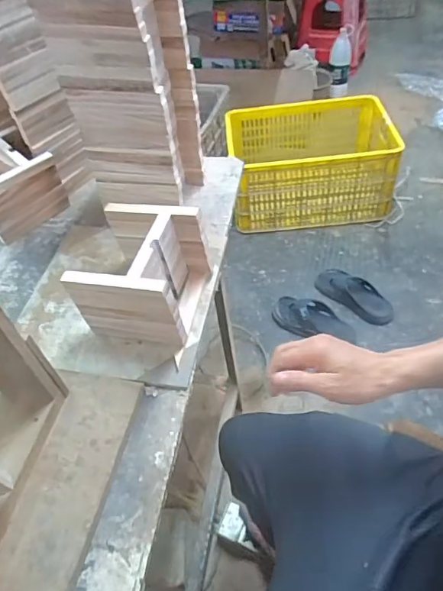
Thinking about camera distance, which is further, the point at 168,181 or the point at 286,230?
the point at 286,230

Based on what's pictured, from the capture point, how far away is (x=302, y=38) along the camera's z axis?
236.8 centimetres

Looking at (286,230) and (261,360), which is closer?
(261,360)

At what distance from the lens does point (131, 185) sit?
2.662 feet

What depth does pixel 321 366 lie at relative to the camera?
521 millimetres

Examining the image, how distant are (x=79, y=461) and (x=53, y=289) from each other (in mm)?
322

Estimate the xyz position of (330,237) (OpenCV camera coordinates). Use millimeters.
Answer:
(412, -218, 1757)

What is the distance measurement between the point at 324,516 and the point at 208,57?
6.921ft

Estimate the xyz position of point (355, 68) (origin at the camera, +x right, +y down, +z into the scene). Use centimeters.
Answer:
(67.1, -113.7, 232.0)

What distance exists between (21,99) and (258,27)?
1650mm

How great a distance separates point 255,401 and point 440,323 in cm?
63.3

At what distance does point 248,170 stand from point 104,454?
1.200m

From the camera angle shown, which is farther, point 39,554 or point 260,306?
point 260,306

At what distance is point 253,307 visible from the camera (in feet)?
5.260

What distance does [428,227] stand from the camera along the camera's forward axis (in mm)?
1718

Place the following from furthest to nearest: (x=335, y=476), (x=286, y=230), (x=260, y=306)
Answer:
(x=286, y=230)
(x=260, y=306)
(x=335, y=476)

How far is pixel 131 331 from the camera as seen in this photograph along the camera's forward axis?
68.5cm

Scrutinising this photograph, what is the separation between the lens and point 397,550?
0.516m

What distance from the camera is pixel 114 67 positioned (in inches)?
25.61

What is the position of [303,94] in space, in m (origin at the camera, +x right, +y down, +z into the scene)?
(0.374, -0.916, 2.112)

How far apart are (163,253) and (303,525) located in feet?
1.329

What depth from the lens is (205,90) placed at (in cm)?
202.3

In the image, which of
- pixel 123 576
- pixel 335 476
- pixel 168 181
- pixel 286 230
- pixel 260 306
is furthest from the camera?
pixel 286 230
